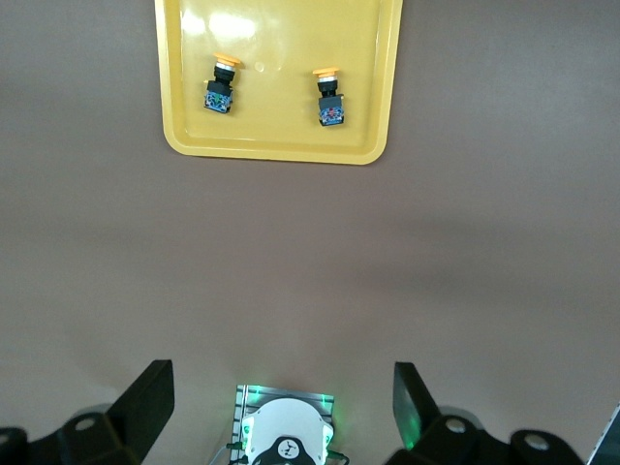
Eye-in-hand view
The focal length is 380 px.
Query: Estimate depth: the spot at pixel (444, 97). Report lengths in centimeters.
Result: 56.4 cm
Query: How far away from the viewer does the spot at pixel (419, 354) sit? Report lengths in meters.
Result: 0.718 m
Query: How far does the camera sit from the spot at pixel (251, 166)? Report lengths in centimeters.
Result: 60.0 cm
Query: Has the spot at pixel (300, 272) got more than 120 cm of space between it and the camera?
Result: no
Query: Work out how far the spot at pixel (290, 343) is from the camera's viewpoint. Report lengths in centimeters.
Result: 71.1 cm
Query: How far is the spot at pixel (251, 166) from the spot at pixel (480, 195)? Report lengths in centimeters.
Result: 37.7 cm
